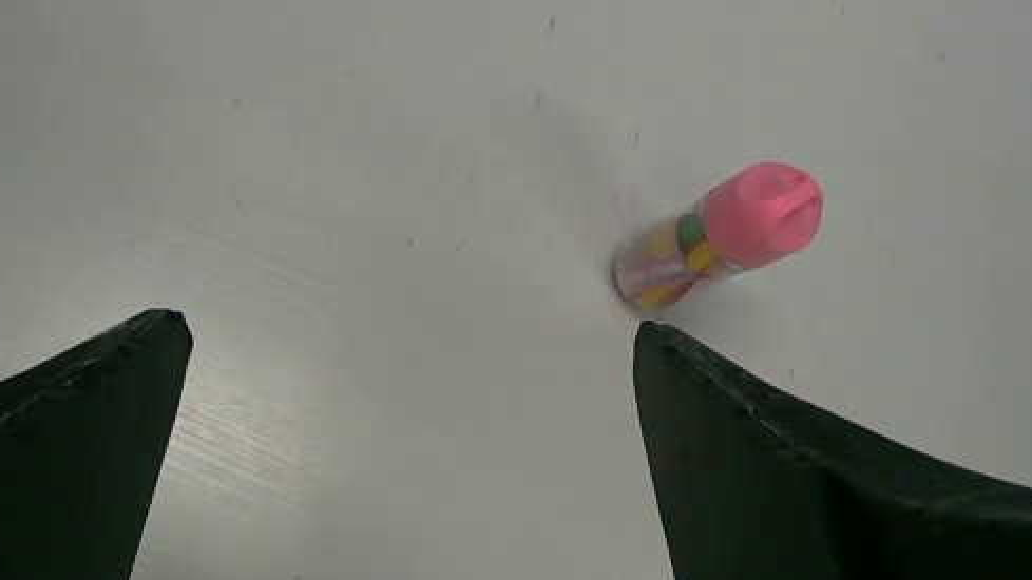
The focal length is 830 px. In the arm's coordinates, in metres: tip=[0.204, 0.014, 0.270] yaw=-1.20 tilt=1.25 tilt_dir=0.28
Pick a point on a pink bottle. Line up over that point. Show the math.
Pink bottle: at (760, 214)
Where the gripper would land: (278, 464)
Offset right in the image ≈ 0.179 m
Offset up in the image ≈ 0.094 m
Image right, in the arm's axes = (cos(yaw), sin(yaw)) = (cos(-1.20), sin(-1.20)) = (0.362, -0.932)
Image up, in the arm's axes = (-sin(yaw), cos(yaw)) = (0.932, 0.362)
Move = offset right × image right + offset up × image up = 0.179 × (0.362, -0.932) + 0.094 × (0.932, 0.362) = (0.152, -0.133) m
Goal = tip + move = (0.204, 0.014) + (0.152, -0.133) = (0.356, -0.119) m
Distance to move = √(0.152² + (-0.133)²) = 0.202 m
Lined up before the move (within 0.02 m)? 0.202 ≥ 0.02, so no
